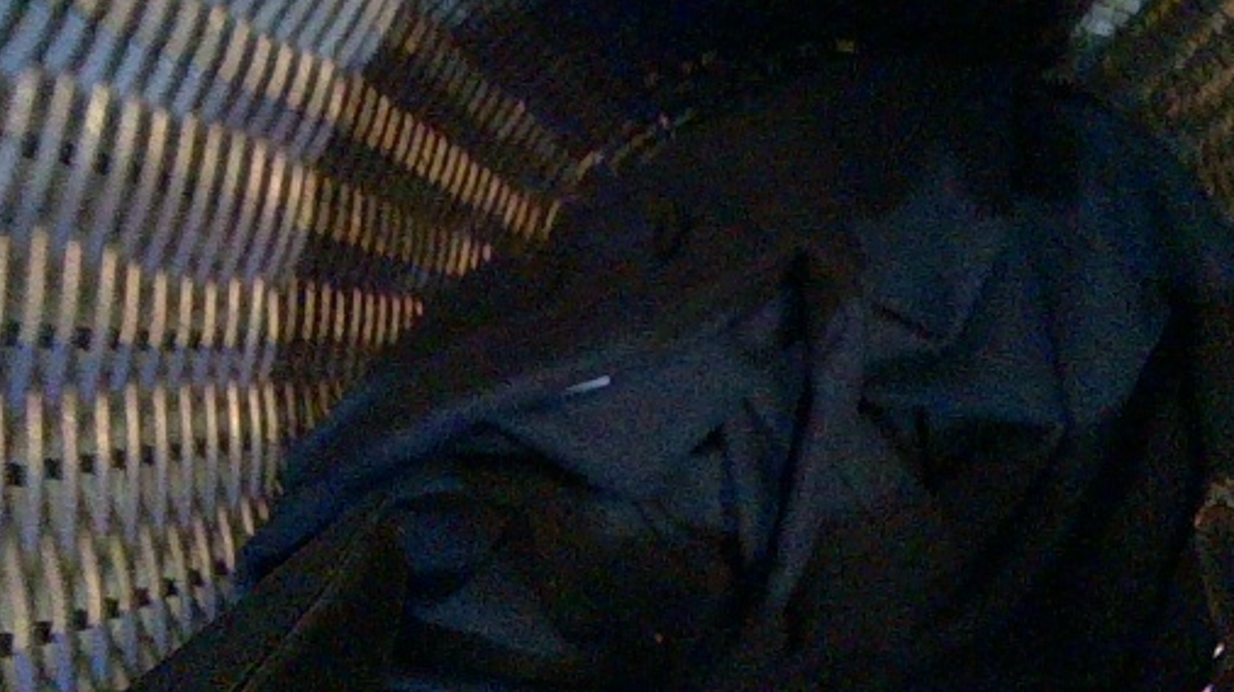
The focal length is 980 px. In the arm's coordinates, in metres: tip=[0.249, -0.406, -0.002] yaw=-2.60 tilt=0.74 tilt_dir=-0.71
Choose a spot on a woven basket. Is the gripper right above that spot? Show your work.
Woven basket: pixel (137, 186)
Where the gripper would land: (904, 480)
Error right in the picture ~ -0.197 m
Error up in the picture ~ 0.076 m
Picture right, in the arm's axes = (cos(yaw), sin(yaw)) = (cos(-2.60), sin(-2.60)) = (-0.857, -0.516)
Picture up, in the arm's axes = (-sin(yaw), cos(yaw)) = (0.516, -0.857)
Move = error right * picture right + error up * picture up = -0.197 * (-0.857, -0.516) + 0.076 * (0.516, -0.857) = (0.208, 0.037) m
Goal = tip + move = (0.249, -0.406) + (0.208, 0.037) = (0.457, -0.369) m
Distance to move = sqrt(0.208**2 + 0.037**2) = 0.211 m
Lined up (within 0.02 m)? 0.211 >= 0.02, so no
